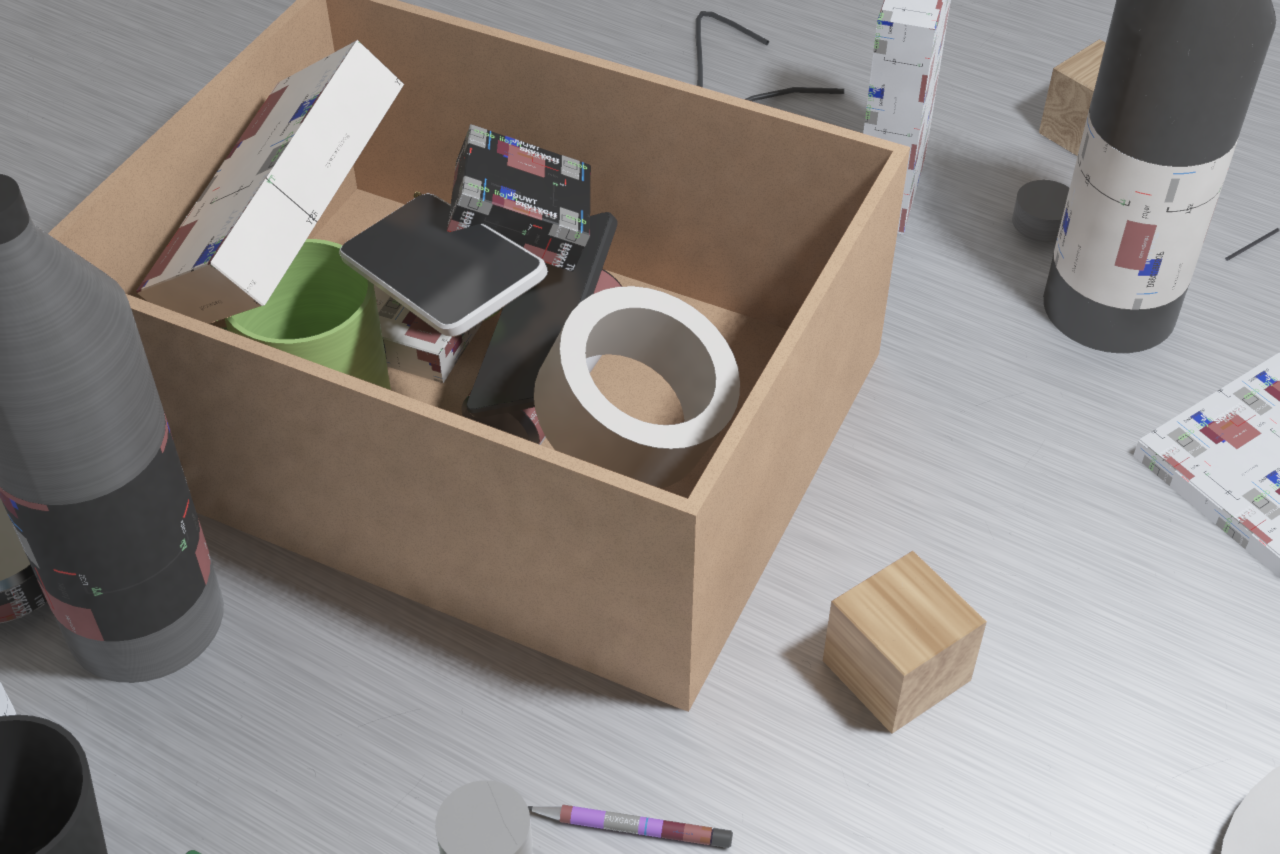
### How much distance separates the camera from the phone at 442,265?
93 cm, roughly.

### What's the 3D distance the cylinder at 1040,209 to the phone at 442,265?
About 45 cm, straight-line.

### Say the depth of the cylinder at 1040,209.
Roughly 115 cm from the viewpoint.

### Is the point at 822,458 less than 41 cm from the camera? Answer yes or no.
no

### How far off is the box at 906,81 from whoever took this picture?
107 cm, roughly.

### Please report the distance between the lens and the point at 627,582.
It's about 84 cm away.

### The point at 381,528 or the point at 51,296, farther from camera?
That's the point at 381,528.

